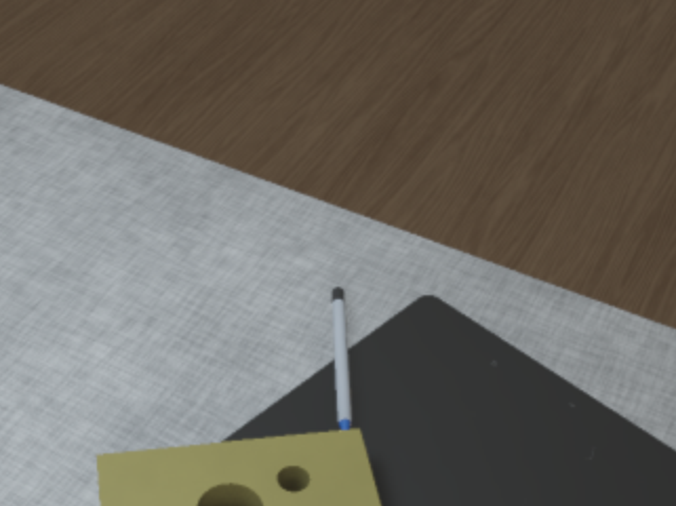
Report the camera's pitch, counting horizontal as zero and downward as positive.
41°
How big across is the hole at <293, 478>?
0.02m
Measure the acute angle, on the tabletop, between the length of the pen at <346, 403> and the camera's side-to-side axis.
88°
